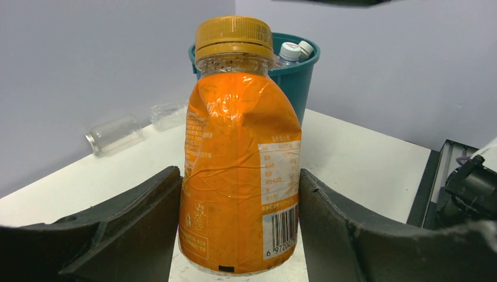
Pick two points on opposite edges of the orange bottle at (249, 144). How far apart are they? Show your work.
Real size: about 5.5 cm
Edges: (185, 141), (299, 148)
Size in pixels = sqrt((299 - 185)^2 + (148 - 141)^2) = 114 px
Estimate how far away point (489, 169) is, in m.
0.38
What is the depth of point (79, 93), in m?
0.60
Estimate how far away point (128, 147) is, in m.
0.69
